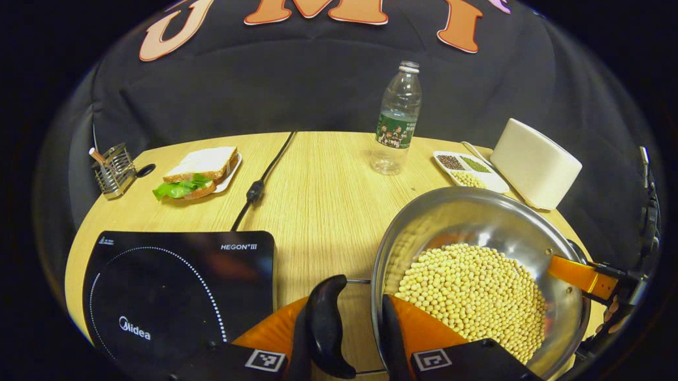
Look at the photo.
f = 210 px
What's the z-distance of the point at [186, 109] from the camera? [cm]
Approximately 47.0 centimetres
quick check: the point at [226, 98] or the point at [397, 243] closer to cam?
The point at [397, 243]
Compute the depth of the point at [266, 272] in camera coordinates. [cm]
Approximately 15.1 centimetres
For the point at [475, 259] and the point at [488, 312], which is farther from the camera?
The point at [475, 259]
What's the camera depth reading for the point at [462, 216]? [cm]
Approximately 21.9 centimetres
